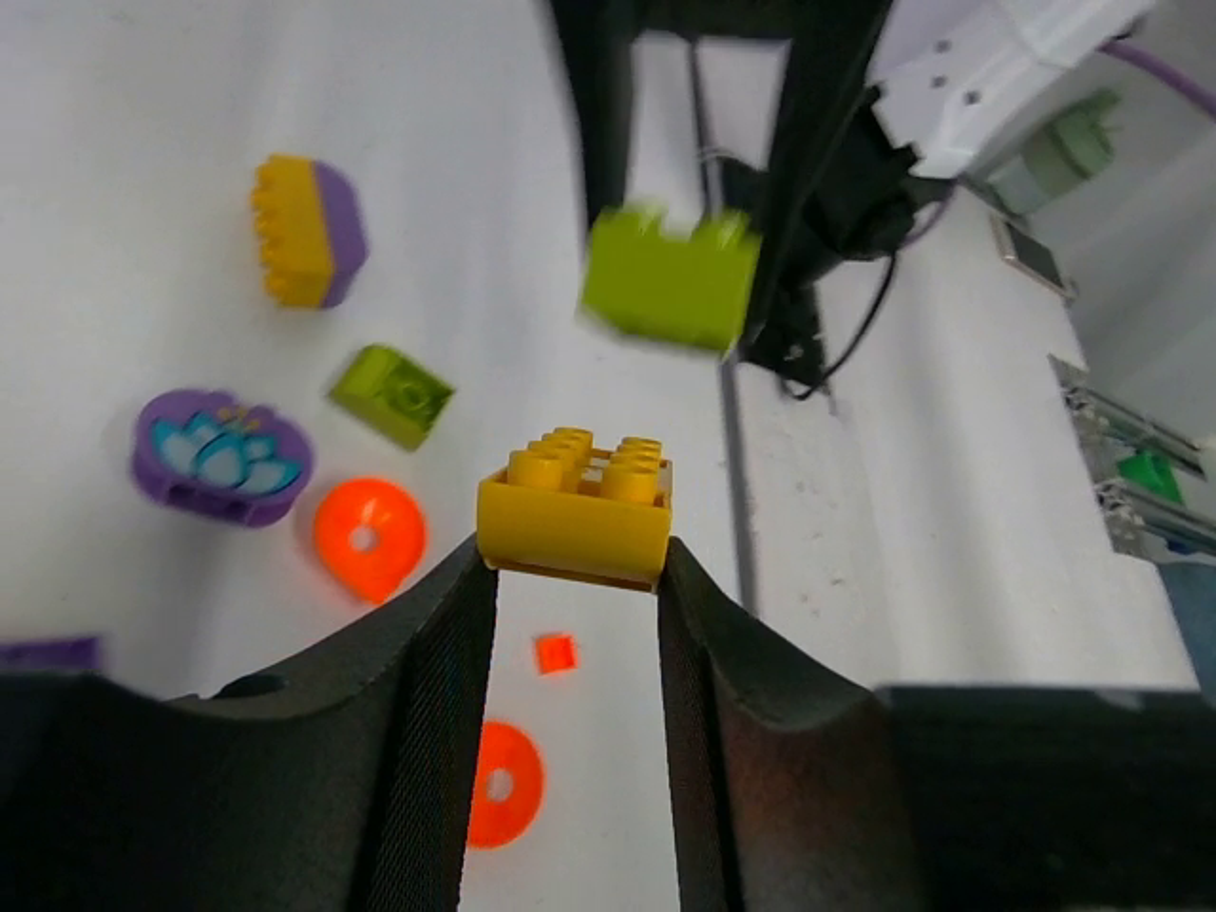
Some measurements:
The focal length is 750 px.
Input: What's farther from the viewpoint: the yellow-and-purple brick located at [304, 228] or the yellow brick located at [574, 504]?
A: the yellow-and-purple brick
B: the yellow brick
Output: A
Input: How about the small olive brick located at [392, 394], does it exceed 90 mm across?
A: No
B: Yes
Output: A
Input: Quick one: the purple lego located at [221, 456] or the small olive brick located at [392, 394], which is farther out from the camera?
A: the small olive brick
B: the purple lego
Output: A
